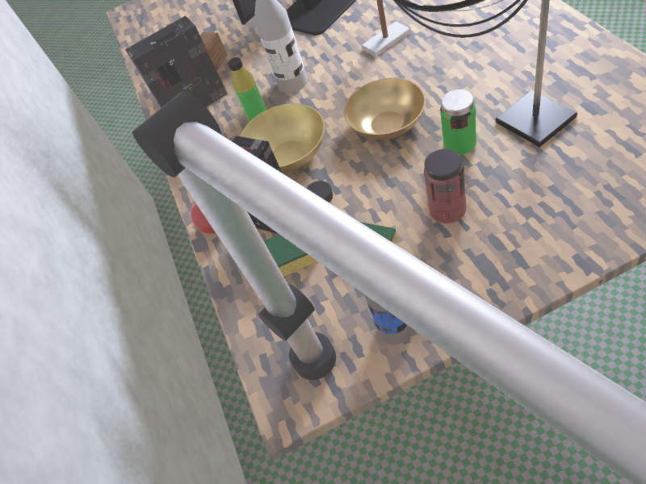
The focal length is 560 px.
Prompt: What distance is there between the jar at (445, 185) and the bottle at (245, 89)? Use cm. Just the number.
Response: 54.7

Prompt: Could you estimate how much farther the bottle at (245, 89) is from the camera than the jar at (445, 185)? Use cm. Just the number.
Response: 30.5

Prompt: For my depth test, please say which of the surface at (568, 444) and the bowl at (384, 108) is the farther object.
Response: surface at (568, 444)

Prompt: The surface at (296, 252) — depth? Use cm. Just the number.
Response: 104.1

